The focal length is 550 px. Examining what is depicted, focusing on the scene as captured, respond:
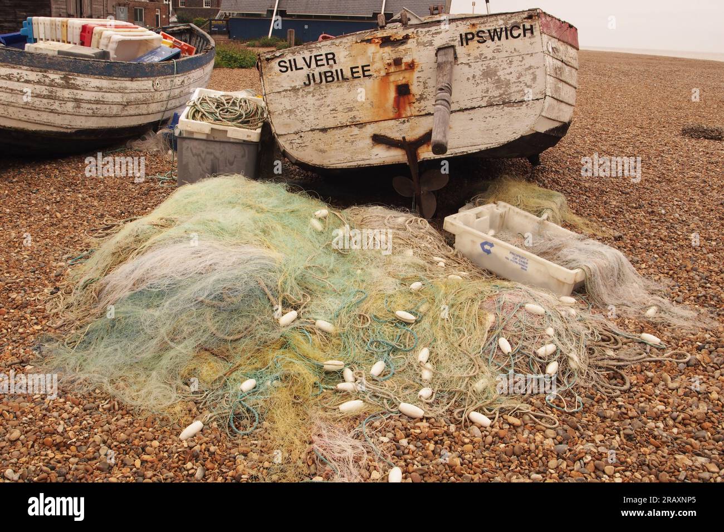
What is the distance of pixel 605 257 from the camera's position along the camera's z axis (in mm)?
4781

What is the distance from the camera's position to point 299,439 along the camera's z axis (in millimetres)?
3250

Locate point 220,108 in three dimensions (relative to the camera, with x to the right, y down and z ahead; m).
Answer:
(-1.70, -1.89, 6.55)

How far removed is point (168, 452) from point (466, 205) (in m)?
4.17

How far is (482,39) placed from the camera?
216 inches

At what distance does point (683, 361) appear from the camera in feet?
12.9

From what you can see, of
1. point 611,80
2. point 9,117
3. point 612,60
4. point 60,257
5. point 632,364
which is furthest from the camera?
point 612,60

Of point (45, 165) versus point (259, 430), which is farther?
point (45, 165)

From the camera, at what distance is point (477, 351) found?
12.7ft

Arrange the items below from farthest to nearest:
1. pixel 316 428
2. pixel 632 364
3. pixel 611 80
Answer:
1. pixel 611 80
2. pixel 632 364
3. pixel 316 428

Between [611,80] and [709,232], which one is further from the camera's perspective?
[611,80]

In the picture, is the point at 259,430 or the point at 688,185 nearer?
the point at 259,430

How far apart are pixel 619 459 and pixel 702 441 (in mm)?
584

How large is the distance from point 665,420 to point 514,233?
111 inches

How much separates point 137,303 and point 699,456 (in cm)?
379

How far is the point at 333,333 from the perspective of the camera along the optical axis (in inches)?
157

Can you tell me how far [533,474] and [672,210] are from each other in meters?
5.07

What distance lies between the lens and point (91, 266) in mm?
4727

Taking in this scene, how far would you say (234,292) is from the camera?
3930 millimetres

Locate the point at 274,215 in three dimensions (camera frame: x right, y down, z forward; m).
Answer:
(-0.79, -0.46, 4.98)

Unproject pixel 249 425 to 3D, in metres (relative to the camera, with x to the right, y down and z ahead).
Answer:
(-0.70, 0.99, 3.38)

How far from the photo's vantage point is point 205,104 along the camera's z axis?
6508 mm

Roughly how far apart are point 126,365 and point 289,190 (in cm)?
323
